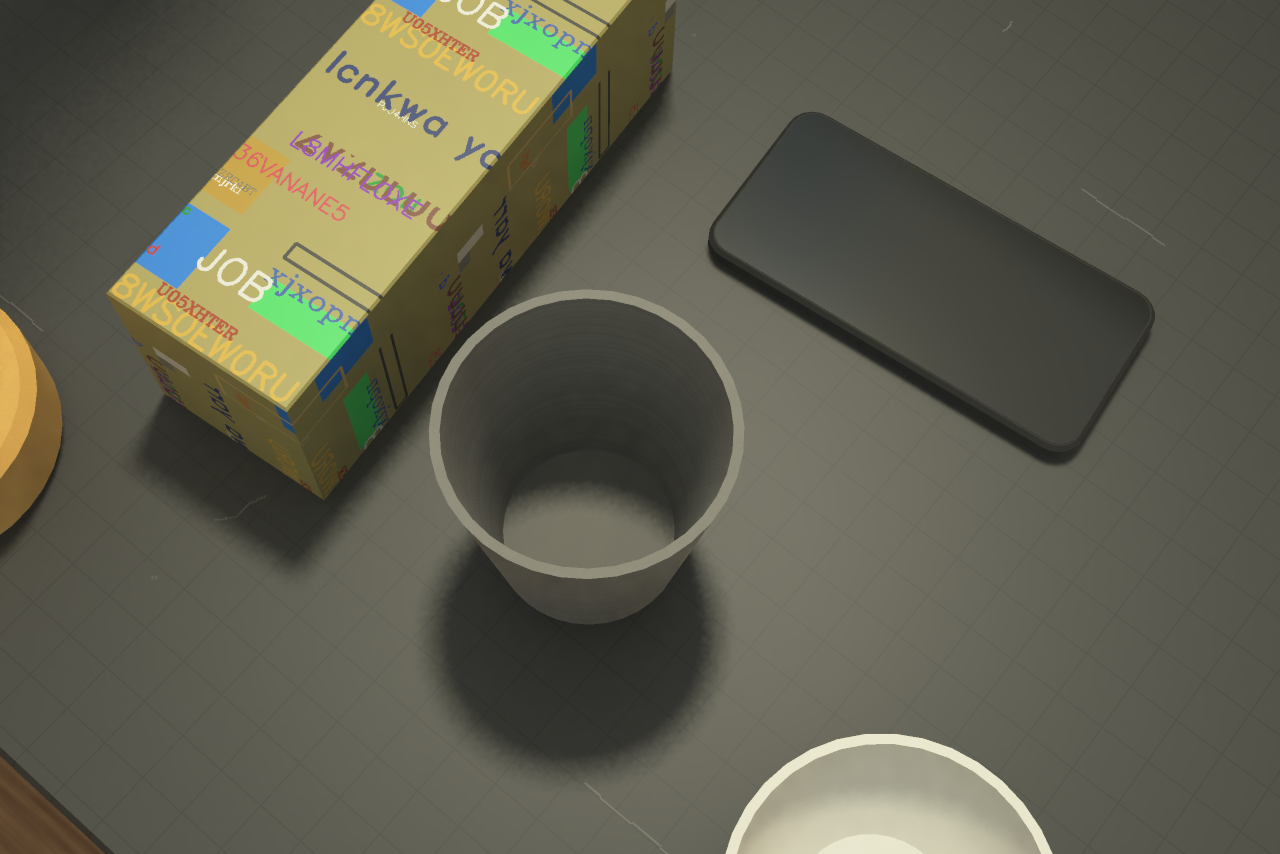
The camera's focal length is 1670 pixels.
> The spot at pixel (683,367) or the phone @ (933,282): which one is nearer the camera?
spot at pixel (683,367)
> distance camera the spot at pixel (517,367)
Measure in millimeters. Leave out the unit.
498
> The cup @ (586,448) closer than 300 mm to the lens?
No.
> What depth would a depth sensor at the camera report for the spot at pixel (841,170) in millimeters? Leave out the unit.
590
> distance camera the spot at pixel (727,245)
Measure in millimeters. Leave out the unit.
577
